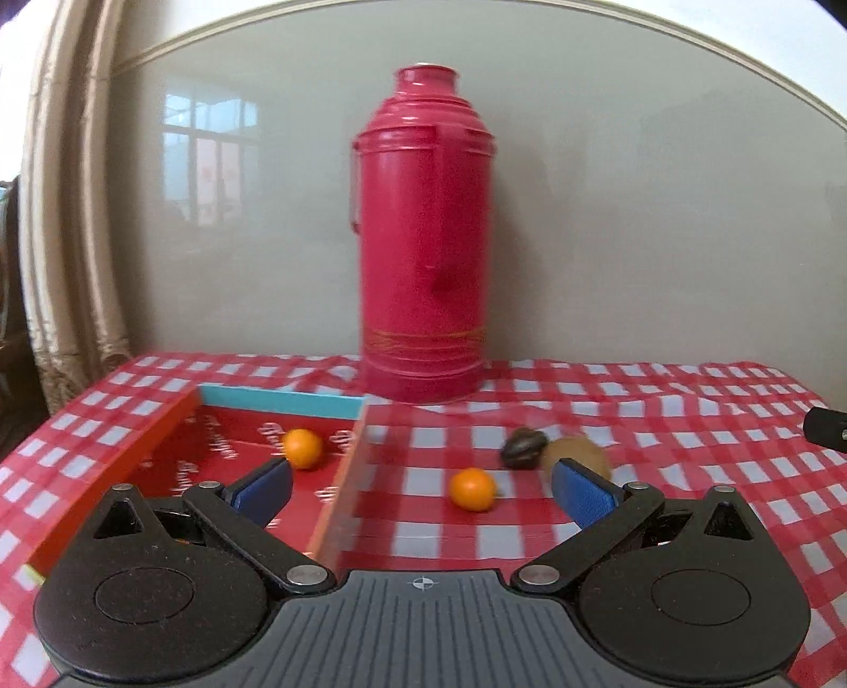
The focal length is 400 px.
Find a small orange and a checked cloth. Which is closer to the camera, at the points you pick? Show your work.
Small orange: at (472, 490), depth ≈ 26.7 cm
Checked cloth: at (662, 424), depth ≈ 37.3 cm
Compare the depths: 26.7 < 37.3
Answer: small orange
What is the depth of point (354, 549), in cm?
24.0
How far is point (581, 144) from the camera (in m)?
0.441
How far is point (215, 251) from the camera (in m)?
0.528
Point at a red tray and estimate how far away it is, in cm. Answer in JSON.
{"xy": [159, 450], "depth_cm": 26.2}
